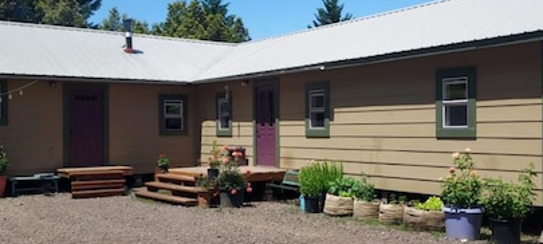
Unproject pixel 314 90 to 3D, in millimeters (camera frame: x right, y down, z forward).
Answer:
(895, -653, 13256)

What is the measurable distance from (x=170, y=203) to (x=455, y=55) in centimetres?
647

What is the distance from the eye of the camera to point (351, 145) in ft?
40.3

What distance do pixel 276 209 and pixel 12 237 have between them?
15.3ft

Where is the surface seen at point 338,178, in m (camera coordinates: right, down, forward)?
(1.22, 1.04, 11.58)

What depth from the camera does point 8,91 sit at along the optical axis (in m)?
14.9

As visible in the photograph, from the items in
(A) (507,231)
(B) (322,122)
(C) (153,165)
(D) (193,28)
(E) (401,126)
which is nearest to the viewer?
(A) (507,231)

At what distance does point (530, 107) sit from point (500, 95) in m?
0.54

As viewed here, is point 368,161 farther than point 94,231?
Yes

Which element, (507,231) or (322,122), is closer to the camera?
(507,231)

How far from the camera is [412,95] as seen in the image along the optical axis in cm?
1094

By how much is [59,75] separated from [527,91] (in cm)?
1028

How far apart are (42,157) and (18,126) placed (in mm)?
877

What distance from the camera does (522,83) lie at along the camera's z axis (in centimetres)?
908

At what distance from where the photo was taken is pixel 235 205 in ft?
40.5

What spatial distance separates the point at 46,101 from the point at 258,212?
258 inches

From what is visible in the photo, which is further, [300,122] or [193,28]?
[193,28]

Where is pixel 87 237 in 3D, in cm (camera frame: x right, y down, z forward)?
(-252, 160, 906)

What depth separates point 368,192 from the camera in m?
11.0

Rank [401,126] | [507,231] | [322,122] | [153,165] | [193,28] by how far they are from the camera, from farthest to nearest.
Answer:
[193,28]
[153,165]
[322,122]
[401,126]
[507,231]

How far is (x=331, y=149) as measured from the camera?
12.8m

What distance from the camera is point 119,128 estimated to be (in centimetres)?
1627

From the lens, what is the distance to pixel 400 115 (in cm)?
1119
